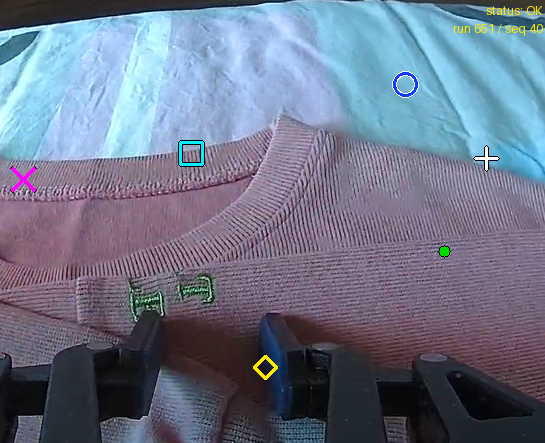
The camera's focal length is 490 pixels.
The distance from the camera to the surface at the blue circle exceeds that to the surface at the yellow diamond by 116 mm.
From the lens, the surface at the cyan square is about 219 mm away.
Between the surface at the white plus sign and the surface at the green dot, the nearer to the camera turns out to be the surface at the green dot.
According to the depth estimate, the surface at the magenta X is 214 mm from the camera.
